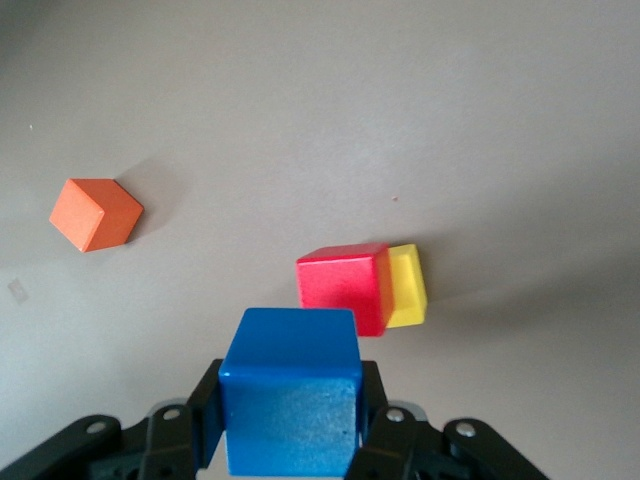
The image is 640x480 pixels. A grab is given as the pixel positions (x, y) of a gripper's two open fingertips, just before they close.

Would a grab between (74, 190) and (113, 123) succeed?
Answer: No

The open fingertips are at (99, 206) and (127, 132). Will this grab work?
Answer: No

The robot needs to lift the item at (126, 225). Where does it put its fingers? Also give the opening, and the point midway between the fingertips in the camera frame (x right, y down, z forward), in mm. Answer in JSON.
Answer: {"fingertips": [[99, 172], [101, 252]], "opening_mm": 79, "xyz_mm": [-216, -28, 374]}

